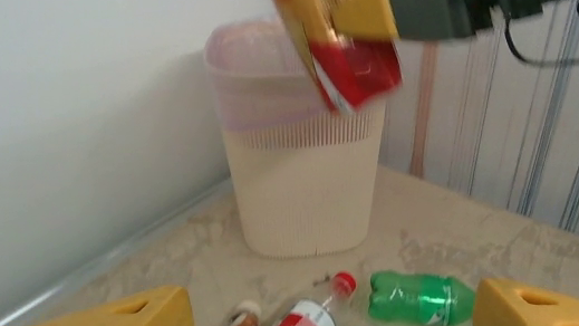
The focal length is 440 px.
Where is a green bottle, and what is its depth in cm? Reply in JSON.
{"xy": [423, 299], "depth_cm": 52.6}
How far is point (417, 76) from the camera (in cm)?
83.8
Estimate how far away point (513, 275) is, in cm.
62.4
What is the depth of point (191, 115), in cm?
80.8
